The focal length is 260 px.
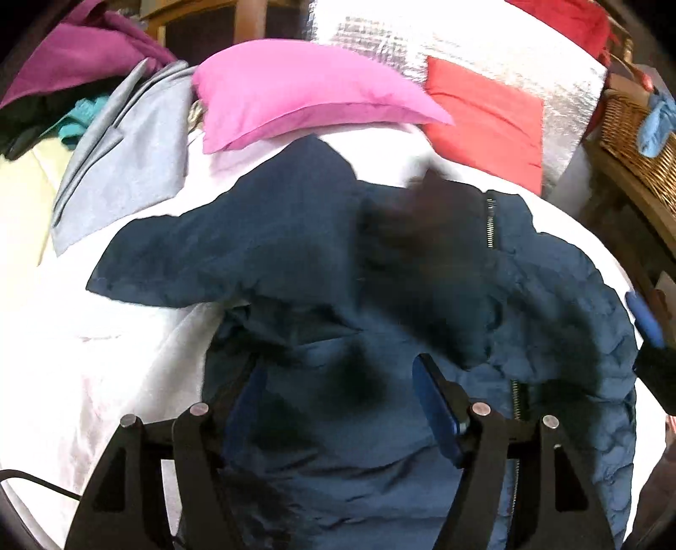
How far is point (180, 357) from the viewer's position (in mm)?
160

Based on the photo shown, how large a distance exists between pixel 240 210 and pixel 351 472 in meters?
0.193

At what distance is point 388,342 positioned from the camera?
167 mm

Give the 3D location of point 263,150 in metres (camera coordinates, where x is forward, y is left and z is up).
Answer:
(0.351, 0.113, 0.215)

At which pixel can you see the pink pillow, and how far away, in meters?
[304,93], 0.254 meters

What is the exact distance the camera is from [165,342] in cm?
16.3

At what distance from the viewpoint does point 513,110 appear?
48.8cm

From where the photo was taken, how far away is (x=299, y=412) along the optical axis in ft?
0.462

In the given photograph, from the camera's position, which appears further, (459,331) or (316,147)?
(316,147)

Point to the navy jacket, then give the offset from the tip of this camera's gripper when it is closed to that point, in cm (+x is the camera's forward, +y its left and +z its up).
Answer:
(321, 262), offset (2.8, 0.9, 5.1)

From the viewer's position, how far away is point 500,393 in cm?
15.8

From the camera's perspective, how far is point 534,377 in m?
0.157

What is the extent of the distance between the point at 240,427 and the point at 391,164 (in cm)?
40.8

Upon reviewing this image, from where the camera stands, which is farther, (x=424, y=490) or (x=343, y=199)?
(x=343, y=199)

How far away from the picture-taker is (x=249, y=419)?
84mm

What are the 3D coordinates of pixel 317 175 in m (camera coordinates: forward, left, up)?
(0.187, 0.015, 0.088)

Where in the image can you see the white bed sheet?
(76, 322)

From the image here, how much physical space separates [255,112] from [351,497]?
1.193ft

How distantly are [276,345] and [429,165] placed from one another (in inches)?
16.76
